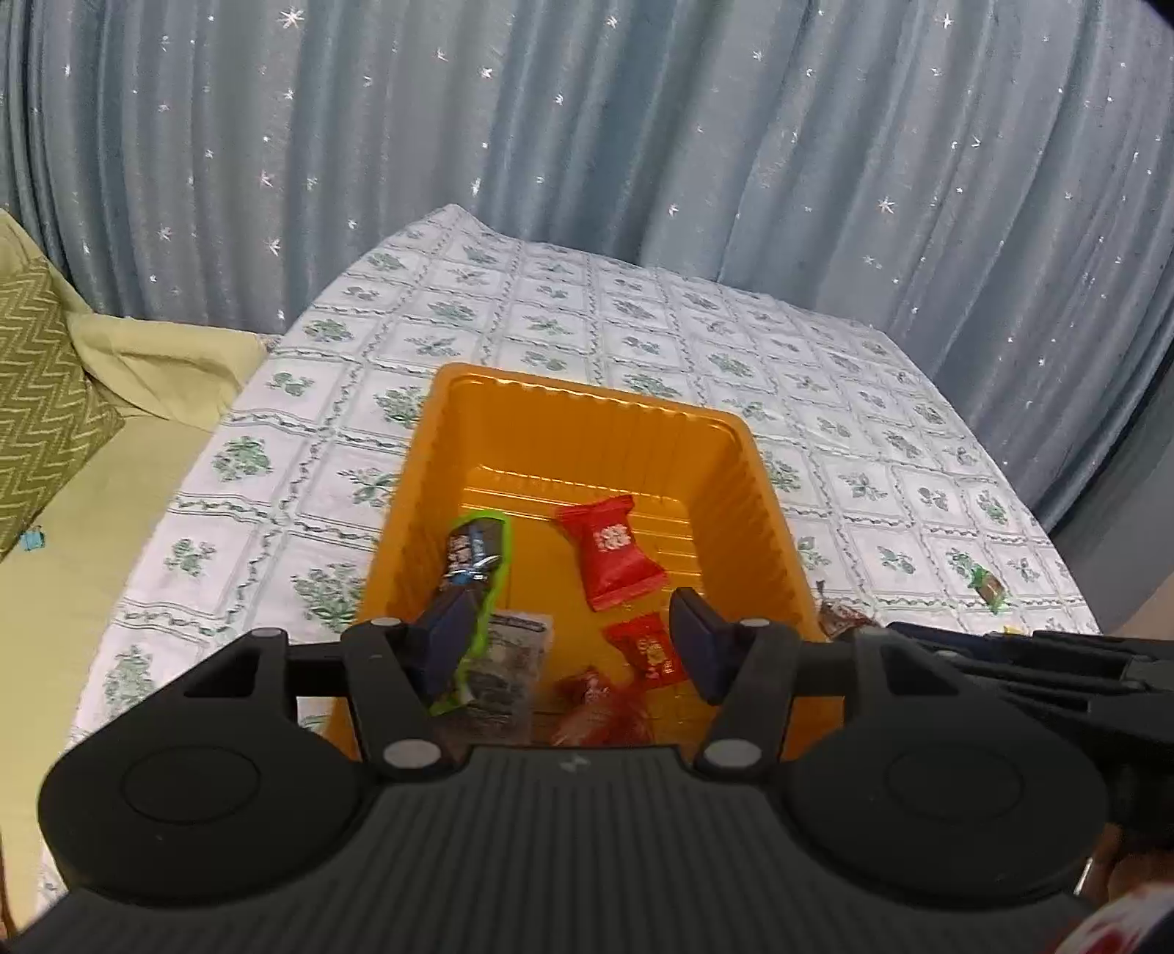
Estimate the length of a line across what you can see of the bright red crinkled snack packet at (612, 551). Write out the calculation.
Real size ≈ 6.2 cm
Edge pixels: (593, 503), (631, 598)
Size in the image = √((631 - 593)² + (598 - 503)²) = 102 px
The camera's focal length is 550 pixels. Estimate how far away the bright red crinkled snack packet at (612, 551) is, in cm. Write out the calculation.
Depth = focal length · real size / size in the image = 550 · 6.2 / 102 = 33.4 cm
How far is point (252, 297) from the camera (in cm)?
83.0
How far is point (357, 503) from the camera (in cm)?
33.0
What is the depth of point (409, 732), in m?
0.07
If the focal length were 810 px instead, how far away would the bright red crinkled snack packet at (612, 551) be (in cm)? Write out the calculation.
Depth = focal length · real size / size in the image = 810 · 6.2 / 102 = 49.2 cm
